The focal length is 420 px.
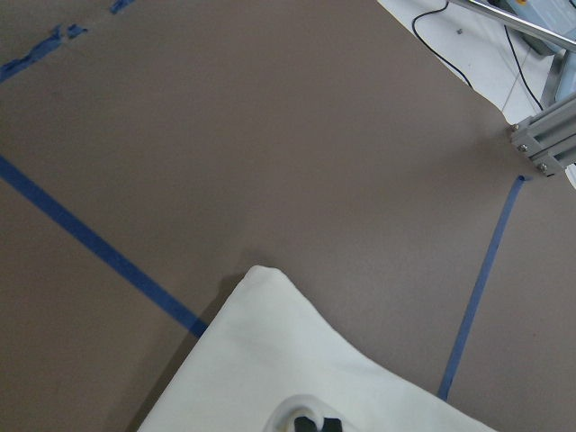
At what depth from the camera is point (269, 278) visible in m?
0.306

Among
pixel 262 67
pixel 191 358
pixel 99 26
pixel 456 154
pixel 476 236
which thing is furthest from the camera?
pixel 456 154

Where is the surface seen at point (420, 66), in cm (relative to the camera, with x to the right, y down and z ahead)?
(14.8, -17.1, 46.9)

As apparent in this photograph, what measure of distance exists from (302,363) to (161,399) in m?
0.097

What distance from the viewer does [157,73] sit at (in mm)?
330

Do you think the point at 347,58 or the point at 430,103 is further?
the point at 430,103

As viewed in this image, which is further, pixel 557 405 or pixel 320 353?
pixel 557 405

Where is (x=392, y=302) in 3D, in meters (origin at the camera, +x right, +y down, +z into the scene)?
(0.086, 0.069, 0.344)

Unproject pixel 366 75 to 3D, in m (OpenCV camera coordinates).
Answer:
(0.080, -0.146, 0.427)

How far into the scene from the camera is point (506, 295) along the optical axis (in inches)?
15.77

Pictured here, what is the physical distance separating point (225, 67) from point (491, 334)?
33.4 centimetres

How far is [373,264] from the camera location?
0.350 meters

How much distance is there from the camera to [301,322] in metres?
0.305

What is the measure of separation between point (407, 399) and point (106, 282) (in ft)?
0.764

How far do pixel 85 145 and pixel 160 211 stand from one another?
0.224 feet

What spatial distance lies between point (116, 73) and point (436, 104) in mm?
324

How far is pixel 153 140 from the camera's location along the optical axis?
0.309 m

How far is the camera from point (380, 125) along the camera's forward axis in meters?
0.410

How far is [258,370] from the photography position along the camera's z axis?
0.280 meters

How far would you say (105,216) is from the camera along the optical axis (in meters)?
0.277

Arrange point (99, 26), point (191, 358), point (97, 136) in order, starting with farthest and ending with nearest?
point (99, 26), point (97, 136), point (191, 358)

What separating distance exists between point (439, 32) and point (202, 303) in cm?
63.1

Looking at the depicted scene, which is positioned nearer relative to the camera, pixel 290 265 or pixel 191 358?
pixel 191 358
